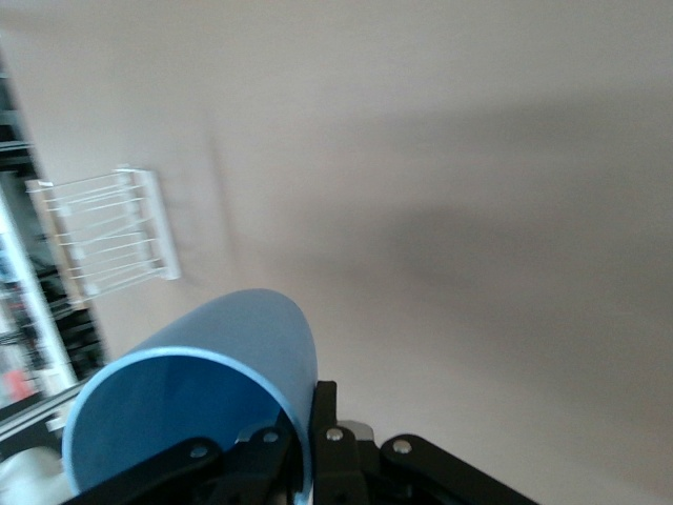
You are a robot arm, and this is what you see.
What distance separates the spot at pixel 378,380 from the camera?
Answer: 56.5 centimetres.
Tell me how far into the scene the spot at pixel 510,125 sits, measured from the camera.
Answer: 34.1 centimetres.
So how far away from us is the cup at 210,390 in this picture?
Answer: 19.6 centimetres.
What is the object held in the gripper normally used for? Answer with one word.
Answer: Drinking
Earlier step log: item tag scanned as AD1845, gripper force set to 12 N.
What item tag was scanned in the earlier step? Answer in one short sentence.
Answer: The scanned item tag was AD1845.
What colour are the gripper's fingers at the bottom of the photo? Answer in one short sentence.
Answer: The gripper's fingers are black.
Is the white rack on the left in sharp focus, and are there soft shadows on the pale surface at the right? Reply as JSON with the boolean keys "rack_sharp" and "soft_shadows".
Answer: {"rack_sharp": false, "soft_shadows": true}
